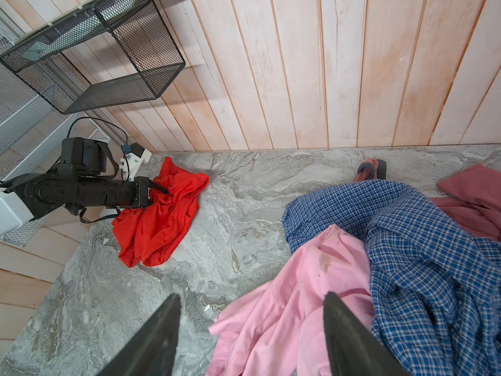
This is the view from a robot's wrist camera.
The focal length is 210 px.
Is the dusty rose cloth at (x=496, y=208) found on the right side of the jaws from the camera's view? Write 1 for yes and 0 for no. 1
Where's the blue checked shirt at (x=471, y=314) relative to the claw, left or right? right
Quick one: depth of the blue checked shirt at (x=471, y=314) in inches? about 7.1 inches
Say the depth of the dusty rose cloth at (x=496, y=208). In inches, please. about 12.0 inches
